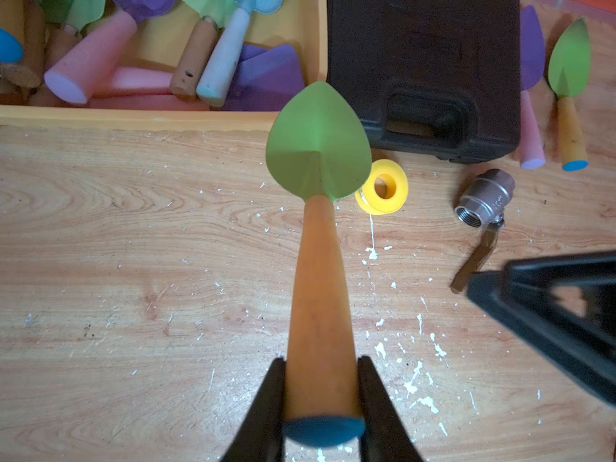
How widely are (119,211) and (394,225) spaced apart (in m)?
0.301

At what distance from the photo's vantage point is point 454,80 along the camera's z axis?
257mm

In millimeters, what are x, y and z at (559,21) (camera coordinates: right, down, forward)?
(379, -295, 362)

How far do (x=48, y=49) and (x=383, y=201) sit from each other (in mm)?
342

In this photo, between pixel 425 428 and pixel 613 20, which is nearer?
pixel 425 428

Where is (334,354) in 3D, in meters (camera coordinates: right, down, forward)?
(0.008, 0.031, 0.071)

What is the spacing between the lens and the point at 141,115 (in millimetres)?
209

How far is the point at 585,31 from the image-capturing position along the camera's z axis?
0.352m

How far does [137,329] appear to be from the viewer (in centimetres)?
27.2

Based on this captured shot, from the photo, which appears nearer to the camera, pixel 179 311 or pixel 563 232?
pixel 179 311

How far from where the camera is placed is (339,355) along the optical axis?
0.072 metres

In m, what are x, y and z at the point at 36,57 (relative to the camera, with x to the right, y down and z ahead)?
(-0.224, -0.134, 0.221)

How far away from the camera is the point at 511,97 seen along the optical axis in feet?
0.880

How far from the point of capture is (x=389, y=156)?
314 mm

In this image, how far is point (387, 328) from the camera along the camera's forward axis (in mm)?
312

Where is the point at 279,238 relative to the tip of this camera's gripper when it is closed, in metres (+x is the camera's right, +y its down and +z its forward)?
(-0.035, -0.040, 0.198)

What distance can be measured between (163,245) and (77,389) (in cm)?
14.8

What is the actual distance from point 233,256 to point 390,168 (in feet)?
0.645

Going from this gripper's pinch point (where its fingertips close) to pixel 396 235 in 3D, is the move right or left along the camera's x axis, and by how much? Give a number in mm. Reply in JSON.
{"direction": "right", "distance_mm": 106}

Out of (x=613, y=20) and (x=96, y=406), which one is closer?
(x=96, y=406)

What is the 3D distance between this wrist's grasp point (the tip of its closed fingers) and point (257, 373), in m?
0.223

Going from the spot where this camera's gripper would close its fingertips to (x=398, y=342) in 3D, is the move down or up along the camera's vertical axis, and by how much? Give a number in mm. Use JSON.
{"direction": "down", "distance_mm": 78}

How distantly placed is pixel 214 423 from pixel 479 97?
426 millimetres

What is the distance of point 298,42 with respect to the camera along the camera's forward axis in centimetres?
28.3

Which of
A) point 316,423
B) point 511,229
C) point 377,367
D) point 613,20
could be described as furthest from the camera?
point 613,20

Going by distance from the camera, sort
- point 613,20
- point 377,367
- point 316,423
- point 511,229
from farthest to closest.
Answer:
point 613,20, point 511,229, point 377,367, point 316,423

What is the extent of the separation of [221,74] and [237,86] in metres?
0.028
